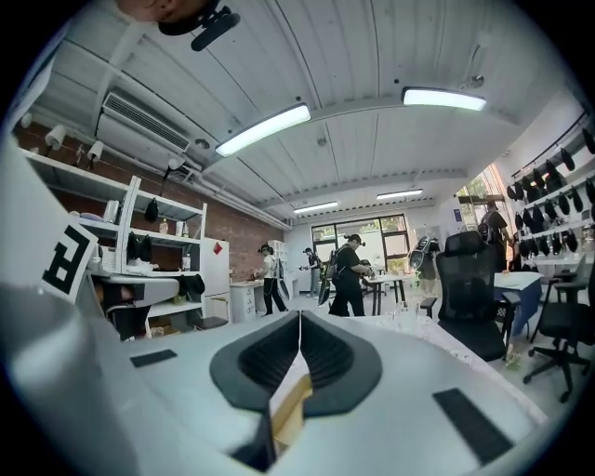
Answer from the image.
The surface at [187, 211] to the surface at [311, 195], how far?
About 110.4 inches
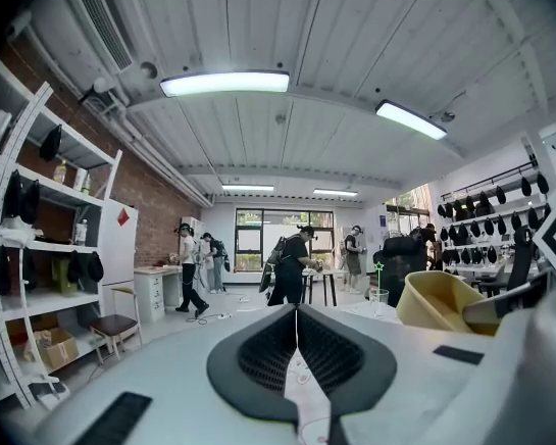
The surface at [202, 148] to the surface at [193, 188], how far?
About 49.7 inches
